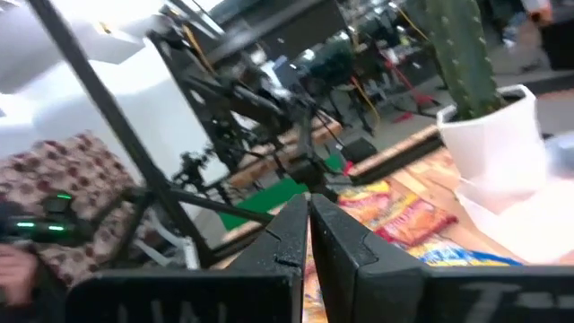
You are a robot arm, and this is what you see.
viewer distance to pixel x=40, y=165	267cm
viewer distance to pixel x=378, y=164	80cm
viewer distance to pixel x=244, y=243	79cm
